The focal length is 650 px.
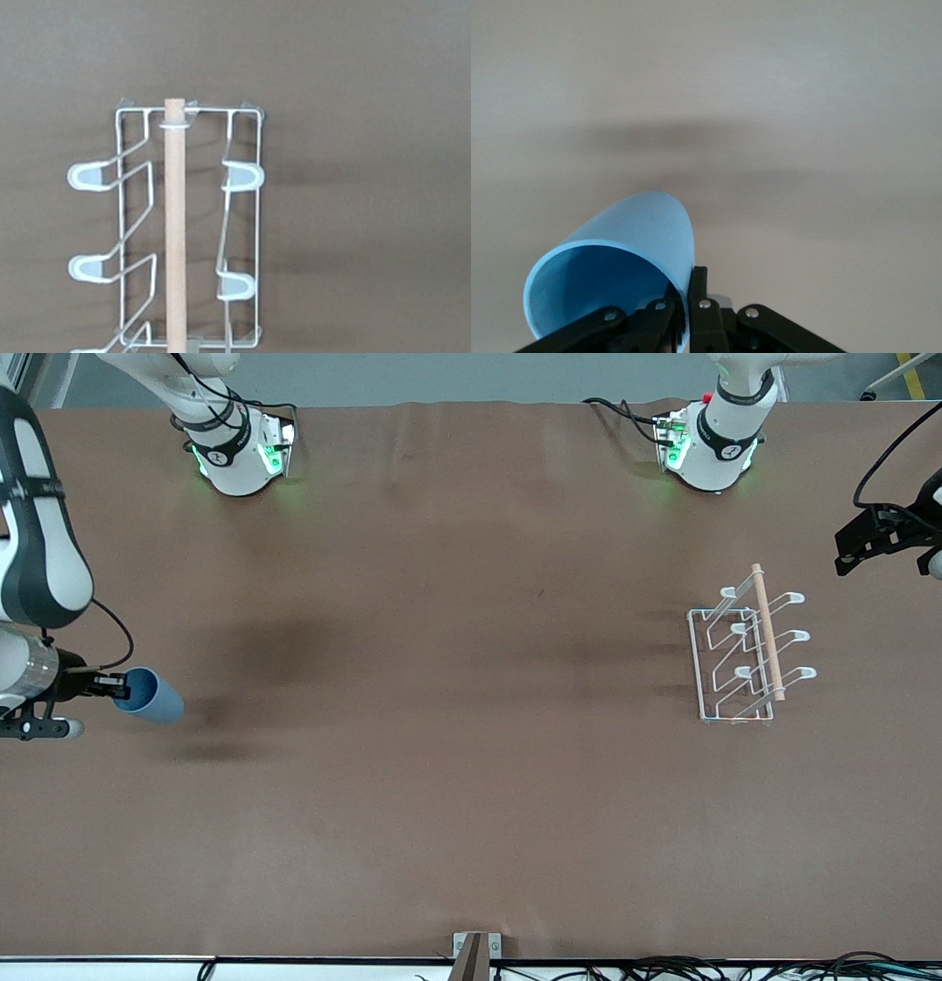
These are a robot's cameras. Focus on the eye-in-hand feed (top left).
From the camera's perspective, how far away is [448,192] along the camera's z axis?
61.7 centimetres

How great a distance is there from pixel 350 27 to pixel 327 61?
0.119ft

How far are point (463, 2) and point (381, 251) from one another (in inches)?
9.40

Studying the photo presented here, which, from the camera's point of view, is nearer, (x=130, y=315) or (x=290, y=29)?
(x=290, y=29)

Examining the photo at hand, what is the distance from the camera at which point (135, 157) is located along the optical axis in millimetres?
608

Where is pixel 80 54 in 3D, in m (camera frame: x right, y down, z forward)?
(-0.143, -0.112, 0.596)

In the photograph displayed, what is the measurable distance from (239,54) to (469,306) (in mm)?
326

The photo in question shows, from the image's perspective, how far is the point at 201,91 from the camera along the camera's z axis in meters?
0.60

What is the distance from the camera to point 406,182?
61.5 cm

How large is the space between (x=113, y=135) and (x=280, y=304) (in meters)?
0.23

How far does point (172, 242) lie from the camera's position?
0.44 m

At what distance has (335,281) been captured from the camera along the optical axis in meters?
0.63

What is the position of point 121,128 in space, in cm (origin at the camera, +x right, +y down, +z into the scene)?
(-10.6, -4.4, 60.4)

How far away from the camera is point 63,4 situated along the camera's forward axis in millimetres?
590

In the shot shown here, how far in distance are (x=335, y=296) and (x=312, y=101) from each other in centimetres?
18.8

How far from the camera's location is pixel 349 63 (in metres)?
0.60

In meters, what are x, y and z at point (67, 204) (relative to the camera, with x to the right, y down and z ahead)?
(-0.160, 0.026, 0.616)

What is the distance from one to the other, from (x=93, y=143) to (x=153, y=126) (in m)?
0.06

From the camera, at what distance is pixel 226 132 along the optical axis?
1.983ft
